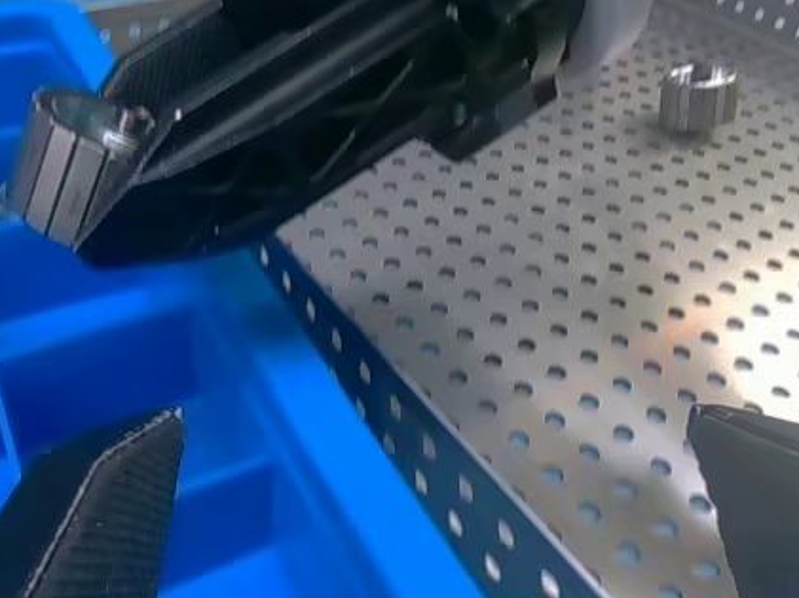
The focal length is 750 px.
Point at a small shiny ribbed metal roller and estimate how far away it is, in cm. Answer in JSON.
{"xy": [82, 139], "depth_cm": 12.3}
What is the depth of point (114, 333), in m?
0.190
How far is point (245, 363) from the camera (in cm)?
17.1
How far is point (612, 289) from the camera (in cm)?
29.1
